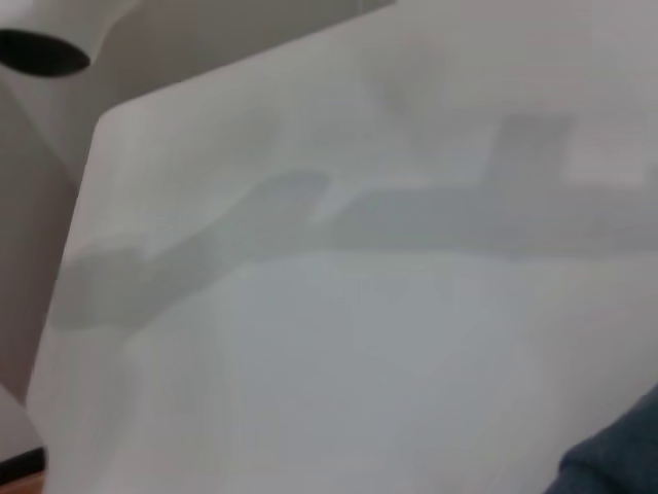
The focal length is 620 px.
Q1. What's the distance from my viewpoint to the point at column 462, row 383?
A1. The camera is 10.5 inches from the point at column 462, row 383.

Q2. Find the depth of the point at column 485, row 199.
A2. About 13.2 inches from the camera.

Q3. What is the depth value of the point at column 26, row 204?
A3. The depth is 51.6 inches.

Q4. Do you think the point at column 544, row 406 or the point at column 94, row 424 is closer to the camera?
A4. Pretty sure it's the point at column 544, row 406.

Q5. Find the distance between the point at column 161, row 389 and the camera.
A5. Somewhere near 12.7 inches.

